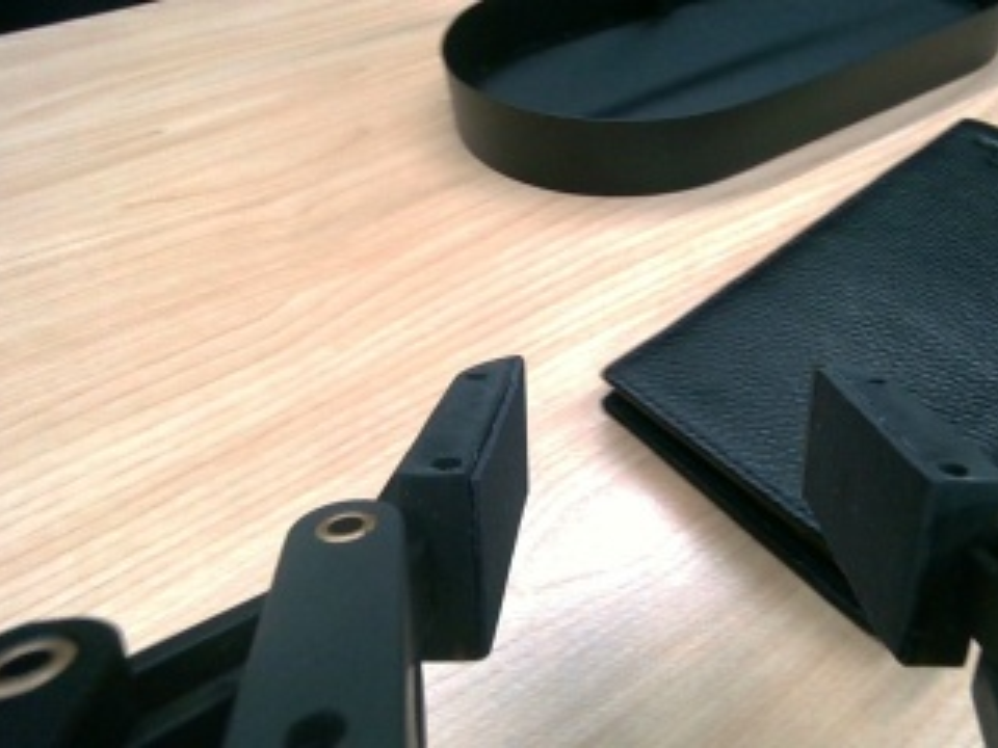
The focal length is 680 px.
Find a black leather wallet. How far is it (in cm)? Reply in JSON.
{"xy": [990, 282], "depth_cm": 19.1}
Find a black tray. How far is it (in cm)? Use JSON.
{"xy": [628, 98], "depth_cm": 30.7}
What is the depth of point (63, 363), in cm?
20.6
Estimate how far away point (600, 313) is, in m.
0.213
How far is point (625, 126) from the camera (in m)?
0.234
